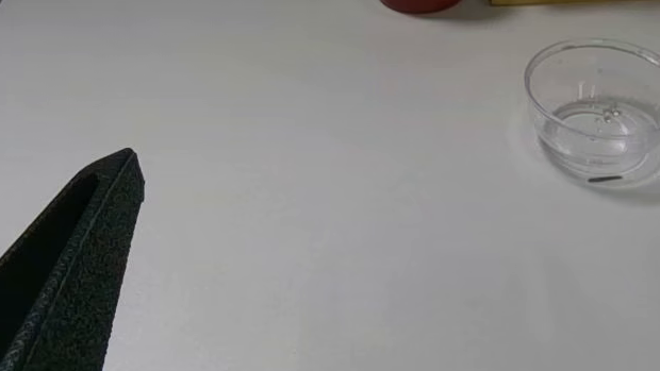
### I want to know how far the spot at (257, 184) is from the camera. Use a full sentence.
The spot at (257, 184) is at a depth of 0.396 m.

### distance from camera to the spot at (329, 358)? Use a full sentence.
As far as I can tell, the spot at (329, 358) is 0.314 m from the camera.

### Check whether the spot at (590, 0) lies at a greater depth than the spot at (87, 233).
Yes.

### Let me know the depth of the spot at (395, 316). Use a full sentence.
From where the picture was taken, the spot at (395, 316) is about 0.328 m away.

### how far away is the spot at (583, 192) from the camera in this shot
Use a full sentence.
From the lens, the spot at (583, 192) is about 0.370 m away.

